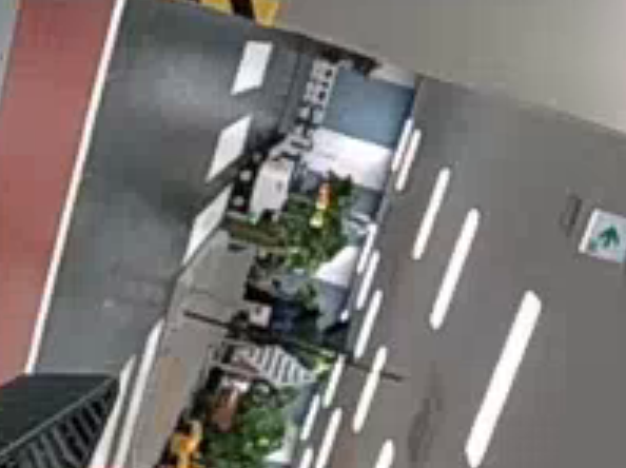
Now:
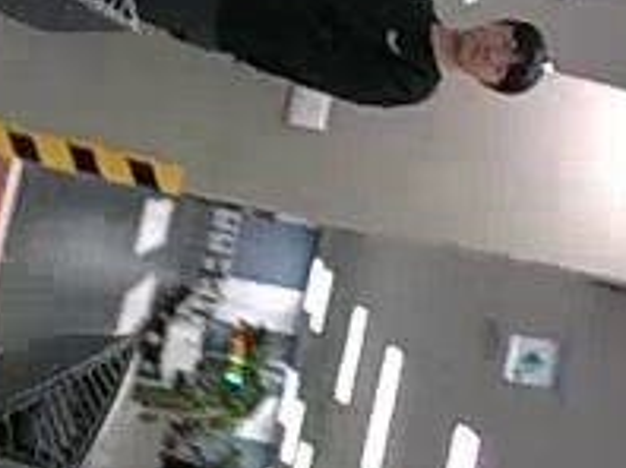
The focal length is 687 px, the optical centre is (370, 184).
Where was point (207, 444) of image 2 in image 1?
[287, 279]
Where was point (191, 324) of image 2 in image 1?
[282, 167]
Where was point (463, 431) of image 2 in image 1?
[530, 297]
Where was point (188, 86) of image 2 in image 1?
out of view
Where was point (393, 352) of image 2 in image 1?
[473, 215]
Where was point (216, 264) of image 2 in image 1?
[310, 113]
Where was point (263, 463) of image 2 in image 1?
[337, 304]
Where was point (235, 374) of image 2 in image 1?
[318, 220]
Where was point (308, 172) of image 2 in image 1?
[404, 17]
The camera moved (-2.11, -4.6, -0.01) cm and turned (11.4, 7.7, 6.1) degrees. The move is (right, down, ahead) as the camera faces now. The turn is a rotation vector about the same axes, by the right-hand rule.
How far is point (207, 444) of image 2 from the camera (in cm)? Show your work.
Match in image 1: (287, 279)
Lens distortion: small
With the camera's turn undone = (287, 279) rotated by (-11.4, -7.7, -6.1) degrees = (203, 443)
Disparity in x = 203 - 207 = -4 px, too small to triangulate
Estimated depth ≈ 939.0 cm
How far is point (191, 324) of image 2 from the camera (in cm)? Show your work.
Match in image 1: (282, 167)
Lens distortion: small
With the camera's turn undone = (282, 167) rotated by (-11.4, -7.7, -6.1) degrees = (190, 321)
Disparity in y = 321 - 324 = -3 px, too small to triangulate
Estimated depth ≈ 877.1 cm
